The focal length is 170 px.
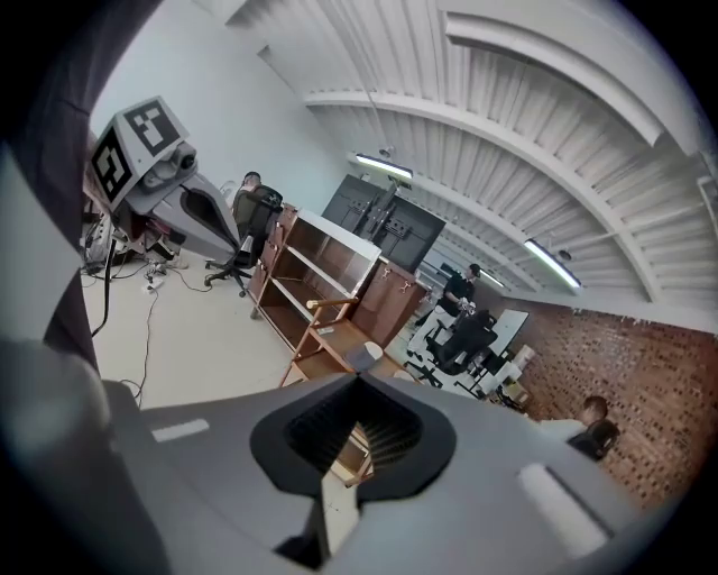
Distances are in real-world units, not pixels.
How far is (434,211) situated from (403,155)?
1863mm

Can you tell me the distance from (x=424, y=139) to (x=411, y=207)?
1475 mm

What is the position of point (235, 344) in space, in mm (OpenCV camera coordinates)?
(-933, 417, 1068)

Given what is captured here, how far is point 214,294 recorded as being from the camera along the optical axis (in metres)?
1.337

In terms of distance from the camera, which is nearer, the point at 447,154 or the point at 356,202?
the point at 356,202

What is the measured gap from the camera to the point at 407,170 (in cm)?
232.5

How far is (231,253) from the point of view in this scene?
0.166 metres

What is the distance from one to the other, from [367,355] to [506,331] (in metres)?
3.117

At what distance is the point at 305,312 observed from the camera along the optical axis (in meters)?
1.152

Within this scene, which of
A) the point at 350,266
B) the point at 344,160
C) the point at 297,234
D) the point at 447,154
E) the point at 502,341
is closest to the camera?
the point at 297,234

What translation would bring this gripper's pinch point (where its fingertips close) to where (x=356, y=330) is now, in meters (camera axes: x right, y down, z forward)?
(-0.013, 0.175, 0.788)

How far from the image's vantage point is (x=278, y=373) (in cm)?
109.0

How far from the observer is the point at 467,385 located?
257.7 cm

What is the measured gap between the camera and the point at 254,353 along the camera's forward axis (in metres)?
1.110

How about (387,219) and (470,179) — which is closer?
(387,219)

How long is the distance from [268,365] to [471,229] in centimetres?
467.0

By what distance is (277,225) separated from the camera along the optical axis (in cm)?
123.6

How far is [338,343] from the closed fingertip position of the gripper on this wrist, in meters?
0.623

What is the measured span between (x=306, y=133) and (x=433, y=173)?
2485 mm

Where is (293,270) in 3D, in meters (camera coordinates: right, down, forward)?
(-0.603, -0.165, 1.473)

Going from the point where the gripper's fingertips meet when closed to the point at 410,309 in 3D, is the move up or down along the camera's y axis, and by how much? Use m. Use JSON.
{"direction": "down", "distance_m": 0.063}

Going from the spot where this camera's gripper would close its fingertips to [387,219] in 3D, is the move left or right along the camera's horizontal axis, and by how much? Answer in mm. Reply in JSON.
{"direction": "right", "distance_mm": 262}

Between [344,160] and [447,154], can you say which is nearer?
[447,154]

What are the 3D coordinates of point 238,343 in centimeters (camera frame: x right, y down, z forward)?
(-92.1, 41.5, 109.5)

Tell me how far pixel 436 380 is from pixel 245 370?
2.302 meters

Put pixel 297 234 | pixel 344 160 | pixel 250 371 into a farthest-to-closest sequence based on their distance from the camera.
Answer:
pixel 344 160, pixel 297 234, pixel 250 371

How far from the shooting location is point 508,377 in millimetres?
2299
